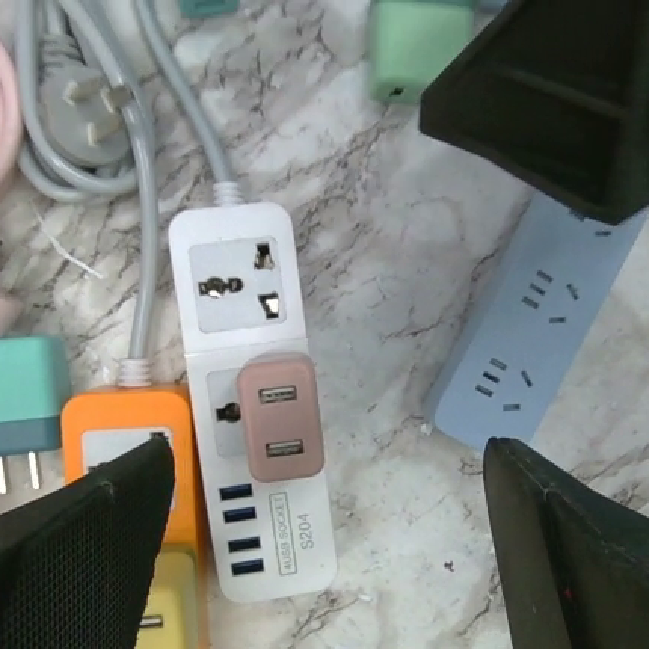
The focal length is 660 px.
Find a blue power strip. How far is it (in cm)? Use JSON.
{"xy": [535, 313], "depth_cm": 27.7}
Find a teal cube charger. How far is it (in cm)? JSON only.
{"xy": [9, 370], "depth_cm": 24.9}
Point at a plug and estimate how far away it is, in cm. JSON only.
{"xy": [80, 101], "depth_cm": 23.8}
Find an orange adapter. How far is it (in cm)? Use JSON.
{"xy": [112, 415], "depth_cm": 25.1}
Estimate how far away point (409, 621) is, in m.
0.305
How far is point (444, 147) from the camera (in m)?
0.295
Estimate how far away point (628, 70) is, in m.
0.145
